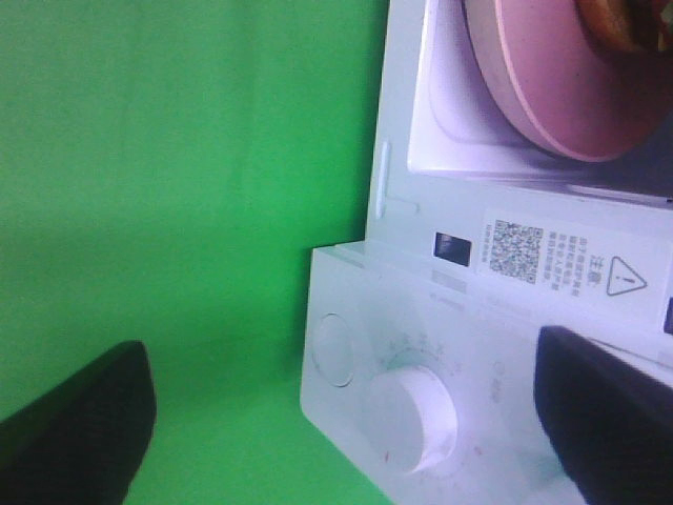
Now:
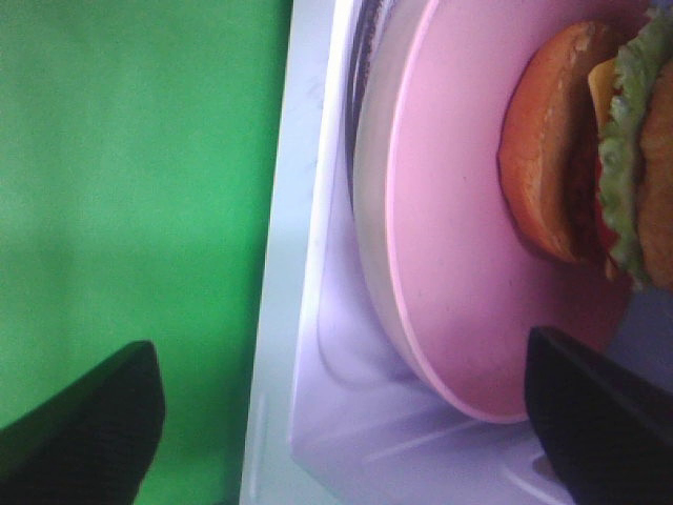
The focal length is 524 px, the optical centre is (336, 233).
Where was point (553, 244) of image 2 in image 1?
[615, 28]
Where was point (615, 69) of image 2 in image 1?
out of view
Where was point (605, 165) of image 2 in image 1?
out of view
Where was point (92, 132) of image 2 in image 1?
out of view
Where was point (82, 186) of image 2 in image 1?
out of view
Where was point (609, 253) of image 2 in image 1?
[659, 20]
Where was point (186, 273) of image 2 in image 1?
[329, 44]
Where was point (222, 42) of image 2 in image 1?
out of view
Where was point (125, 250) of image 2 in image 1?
[290, 19]
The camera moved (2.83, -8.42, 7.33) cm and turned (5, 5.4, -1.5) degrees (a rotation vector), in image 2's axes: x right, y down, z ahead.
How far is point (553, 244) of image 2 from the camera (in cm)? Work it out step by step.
In image 1: (615, 28)
Lens distortion: small
Corrected for the turn = (615, 28) rotated by (-5, -5.4, 1.5) degrees = (552, 93)
Shift in y = 93 - 244 = -151 px
Pixels from centre = 93 - 233 = -140 px
Depth = (focal length · move down - pixels from centre · move ahead) / shift = (524 · (-8.42) - (-140) · 7.33) / (-151) = (-4412.08 - (-1026.2)) / (-151) = -3385.88 / (-151) = 22.4 cm
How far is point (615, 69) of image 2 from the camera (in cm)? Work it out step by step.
In image 1: out of view, so can't triangulate
Depth ≈ 19.2 cm
